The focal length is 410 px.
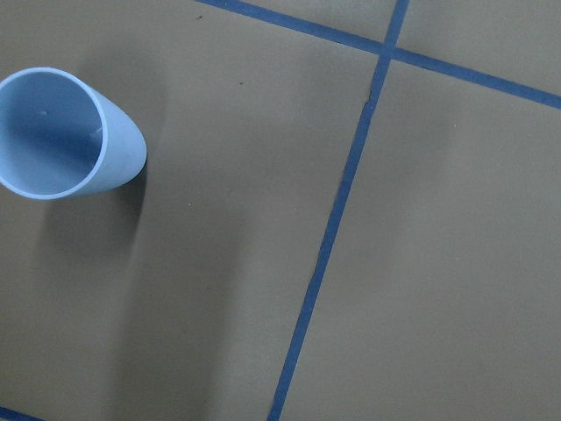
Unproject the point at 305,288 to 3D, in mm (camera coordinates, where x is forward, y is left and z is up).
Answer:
(349, -21, -69)

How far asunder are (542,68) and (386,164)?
5.98 inches

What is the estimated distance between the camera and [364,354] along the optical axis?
35.1 cm

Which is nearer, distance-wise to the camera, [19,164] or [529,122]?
[19,164]

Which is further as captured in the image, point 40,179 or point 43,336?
point 43,336

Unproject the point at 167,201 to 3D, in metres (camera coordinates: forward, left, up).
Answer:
(0.347, 0.097, 0.007)

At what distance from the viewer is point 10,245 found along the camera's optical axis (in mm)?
351

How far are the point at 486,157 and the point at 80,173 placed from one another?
0.338 m

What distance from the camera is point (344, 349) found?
1.151 feet

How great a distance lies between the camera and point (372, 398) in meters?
0.352

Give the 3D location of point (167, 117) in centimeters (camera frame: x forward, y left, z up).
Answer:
(34.4, 9.7, 7.8)

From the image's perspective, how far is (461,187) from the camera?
1.124 ft

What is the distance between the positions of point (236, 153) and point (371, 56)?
13.9 centimetres

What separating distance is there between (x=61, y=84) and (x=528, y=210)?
367 millimetres

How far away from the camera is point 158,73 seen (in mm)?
343

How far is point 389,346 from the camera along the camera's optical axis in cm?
35.0

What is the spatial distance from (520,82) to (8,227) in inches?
17.84

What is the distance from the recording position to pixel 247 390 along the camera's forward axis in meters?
0.354

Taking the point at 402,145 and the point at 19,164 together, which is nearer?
the point at 19,164

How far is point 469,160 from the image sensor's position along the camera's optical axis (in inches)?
13.45

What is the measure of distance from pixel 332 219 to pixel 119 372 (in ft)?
0.751
